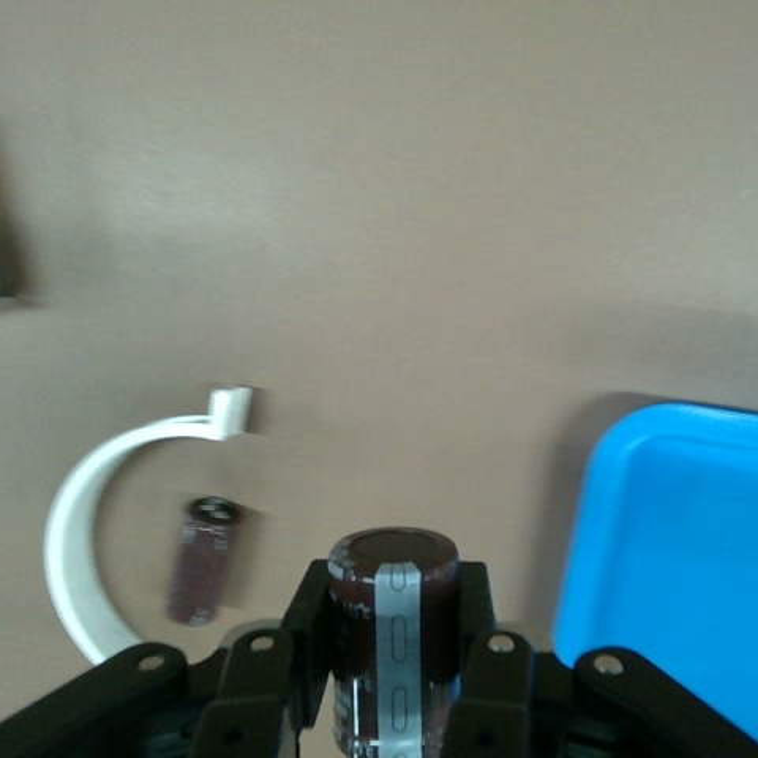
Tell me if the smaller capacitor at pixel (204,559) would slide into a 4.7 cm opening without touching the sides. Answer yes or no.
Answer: Yes
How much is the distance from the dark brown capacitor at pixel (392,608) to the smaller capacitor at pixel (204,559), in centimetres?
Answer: 21.8 cm
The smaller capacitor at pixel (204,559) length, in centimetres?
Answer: 6.7 cm
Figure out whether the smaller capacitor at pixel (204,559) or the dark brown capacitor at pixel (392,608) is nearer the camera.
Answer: The dark brown capacitor
